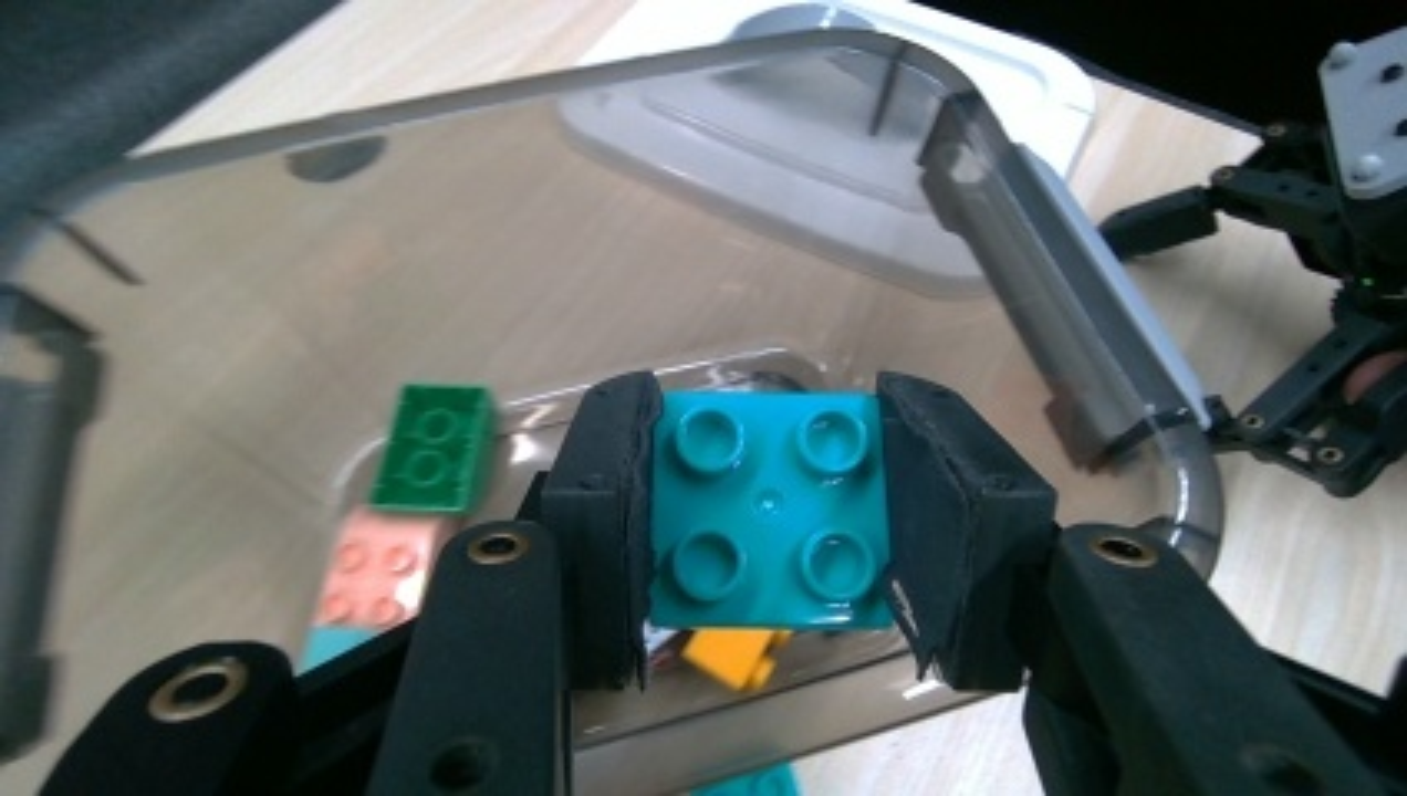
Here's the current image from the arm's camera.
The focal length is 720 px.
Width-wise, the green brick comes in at 3 centimetres.
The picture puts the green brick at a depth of 25 centimetres.
